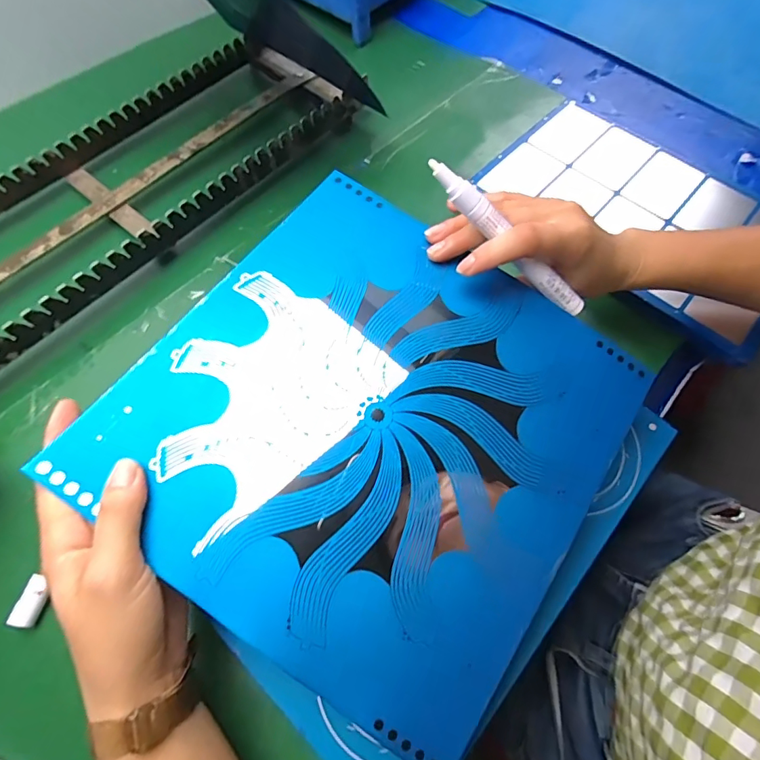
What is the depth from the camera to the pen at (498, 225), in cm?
27.4
